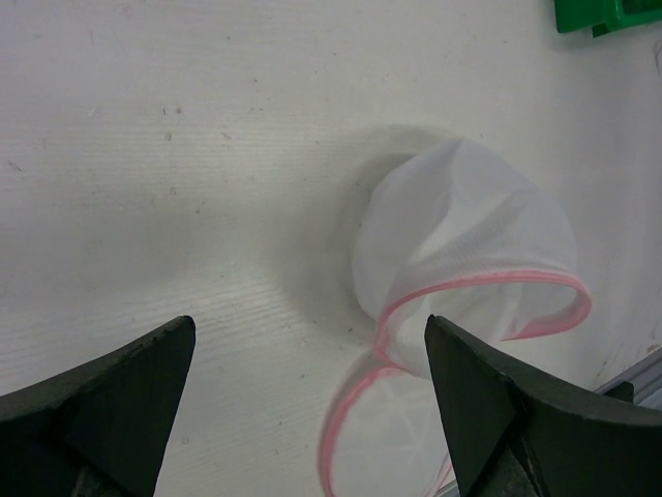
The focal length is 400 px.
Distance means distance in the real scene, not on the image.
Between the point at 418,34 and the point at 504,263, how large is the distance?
21.2cm

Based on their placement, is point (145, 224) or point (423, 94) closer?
point (145, 224)

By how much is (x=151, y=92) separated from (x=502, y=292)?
293mm

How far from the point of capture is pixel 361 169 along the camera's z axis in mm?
302

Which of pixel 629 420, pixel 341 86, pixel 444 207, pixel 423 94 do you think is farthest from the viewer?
pixel 423 94

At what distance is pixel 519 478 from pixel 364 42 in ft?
0.957

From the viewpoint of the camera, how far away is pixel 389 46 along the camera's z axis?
0.304m

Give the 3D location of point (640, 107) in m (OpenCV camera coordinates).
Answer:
(0.401, -0.191, 0.528)

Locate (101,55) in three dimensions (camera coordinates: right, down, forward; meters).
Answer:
(-0.123, -0.103, 0.209)

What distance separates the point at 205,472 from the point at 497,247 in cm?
23.0

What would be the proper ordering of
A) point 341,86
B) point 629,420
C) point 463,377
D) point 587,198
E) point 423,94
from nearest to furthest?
point 629,420
point 463,377
point 341,86
point 423,94
point 587,198

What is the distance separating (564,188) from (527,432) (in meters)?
0.448

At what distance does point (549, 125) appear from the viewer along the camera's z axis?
42.3 cm

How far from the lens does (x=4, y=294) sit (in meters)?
0.197

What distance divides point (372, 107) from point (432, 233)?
0.134 metres

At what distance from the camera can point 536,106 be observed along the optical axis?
1.337ft

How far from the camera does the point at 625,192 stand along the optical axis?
0.529m

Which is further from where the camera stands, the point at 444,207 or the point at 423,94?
the point at 423,94

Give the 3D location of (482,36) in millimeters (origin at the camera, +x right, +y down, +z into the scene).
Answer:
(129, -192, 357)

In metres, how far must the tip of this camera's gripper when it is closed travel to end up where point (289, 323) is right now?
0.140

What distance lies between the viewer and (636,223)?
1.830 feet

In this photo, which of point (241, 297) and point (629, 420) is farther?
point (241, 297)

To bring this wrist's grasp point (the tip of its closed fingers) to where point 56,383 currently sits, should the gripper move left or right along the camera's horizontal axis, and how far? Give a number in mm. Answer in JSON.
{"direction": "left", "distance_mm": 51}

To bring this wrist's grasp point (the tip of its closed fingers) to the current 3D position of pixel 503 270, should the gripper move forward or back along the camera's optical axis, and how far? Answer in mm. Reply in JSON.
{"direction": "forward", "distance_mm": 53}

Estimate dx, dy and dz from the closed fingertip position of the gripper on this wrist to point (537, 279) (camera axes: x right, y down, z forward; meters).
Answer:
(0.109, -0.011, 0.054)

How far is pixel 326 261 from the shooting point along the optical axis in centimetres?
29.4

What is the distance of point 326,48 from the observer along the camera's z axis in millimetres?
276
